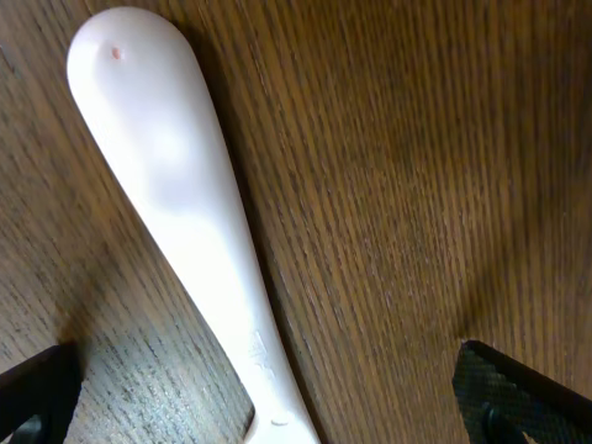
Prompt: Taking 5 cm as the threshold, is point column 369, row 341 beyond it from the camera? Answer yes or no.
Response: Yes

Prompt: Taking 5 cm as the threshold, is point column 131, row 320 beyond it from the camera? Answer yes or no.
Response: Yes

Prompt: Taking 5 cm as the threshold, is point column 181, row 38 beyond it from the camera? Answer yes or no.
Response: Yes

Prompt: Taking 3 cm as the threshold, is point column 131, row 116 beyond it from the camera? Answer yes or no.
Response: Yes

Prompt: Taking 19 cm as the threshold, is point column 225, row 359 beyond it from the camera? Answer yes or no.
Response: No

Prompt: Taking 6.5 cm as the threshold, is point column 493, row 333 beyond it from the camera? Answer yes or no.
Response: Yes

